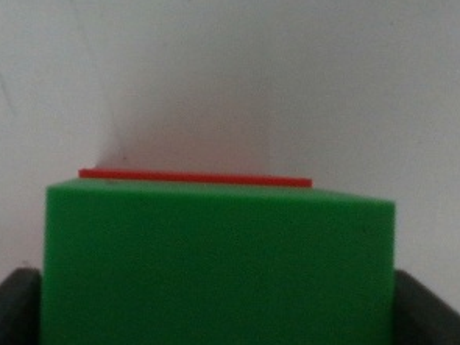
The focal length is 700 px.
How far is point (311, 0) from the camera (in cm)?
20.1
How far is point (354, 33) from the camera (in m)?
0.202
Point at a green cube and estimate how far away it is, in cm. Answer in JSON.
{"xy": [217, 283], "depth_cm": 10.5}
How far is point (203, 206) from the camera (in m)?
0.105
